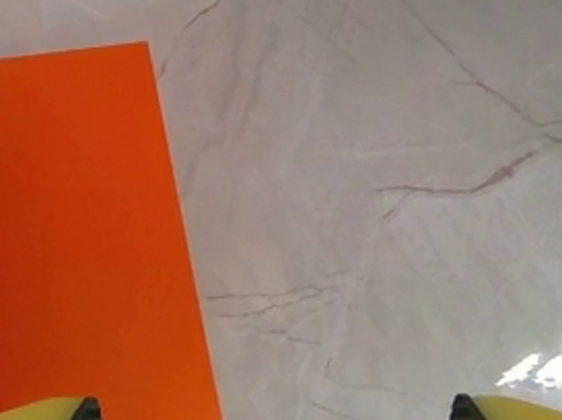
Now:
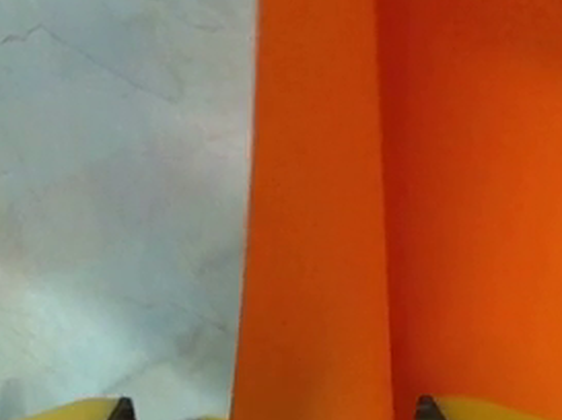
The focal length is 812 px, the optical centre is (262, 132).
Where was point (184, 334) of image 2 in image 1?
out of view
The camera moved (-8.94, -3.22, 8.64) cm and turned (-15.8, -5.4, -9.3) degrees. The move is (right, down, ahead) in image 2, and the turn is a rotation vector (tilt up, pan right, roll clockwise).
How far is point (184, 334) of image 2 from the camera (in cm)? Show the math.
Same point in image 1: out of view, so can't triangulate
Estimated depth ≈ 24.5 cm
